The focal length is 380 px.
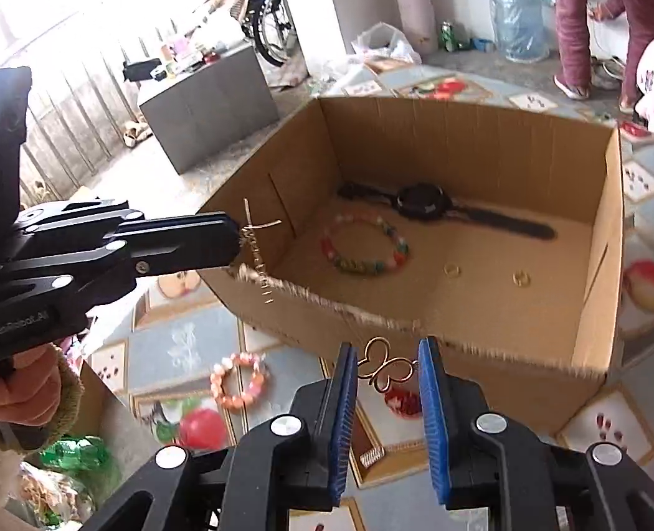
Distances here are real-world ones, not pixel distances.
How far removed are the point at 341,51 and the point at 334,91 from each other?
1.354m

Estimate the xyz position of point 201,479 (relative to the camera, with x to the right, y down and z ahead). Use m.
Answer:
(-0.029, 0.047, 0.072)

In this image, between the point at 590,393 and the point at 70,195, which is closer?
the point at 590,393

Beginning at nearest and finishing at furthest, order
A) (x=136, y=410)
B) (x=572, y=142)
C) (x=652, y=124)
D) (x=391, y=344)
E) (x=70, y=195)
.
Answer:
(x=391, y=344)
(x=572, y=142)
(x=136, y=410)
(x=652, y=124)
(x=70, y=195)

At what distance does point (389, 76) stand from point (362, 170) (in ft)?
1.074

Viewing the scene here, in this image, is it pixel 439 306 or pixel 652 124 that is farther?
pixel 652 124

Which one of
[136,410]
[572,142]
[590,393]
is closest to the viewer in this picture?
[590,393]

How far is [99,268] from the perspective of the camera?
120mm

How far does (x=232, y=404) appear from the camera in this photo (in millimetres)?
304

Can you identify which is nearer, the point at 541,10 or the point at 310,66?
the point at 541,10

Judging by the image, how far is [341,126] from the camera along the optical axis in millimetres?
396

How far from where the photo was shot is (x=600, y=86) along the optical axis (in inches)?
50.89

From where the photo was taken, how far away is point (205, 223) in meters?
0.146

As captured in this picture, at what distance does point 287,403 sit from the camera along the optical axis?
29.4 cm

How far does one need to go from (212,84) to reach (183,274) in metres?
1.340

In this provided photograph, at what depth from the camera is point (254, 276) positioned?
0.239 m

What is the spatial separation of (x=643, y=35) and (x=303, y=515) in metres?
1.682

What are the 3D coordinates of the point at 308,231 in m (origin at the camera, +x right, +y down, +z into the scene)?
(-0.020, -0.037, 0.411)

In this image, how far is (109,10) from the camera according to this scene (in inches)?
70.58

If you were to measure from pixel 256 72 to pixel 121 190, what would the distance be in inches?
37.65

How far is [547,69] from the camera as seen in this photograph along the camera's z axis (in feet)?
4.889

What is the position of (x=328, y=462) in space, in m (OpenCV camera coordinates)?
(-0.001, 0.042, 0.075)

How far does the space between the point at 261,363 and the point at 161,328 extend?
14.3cm
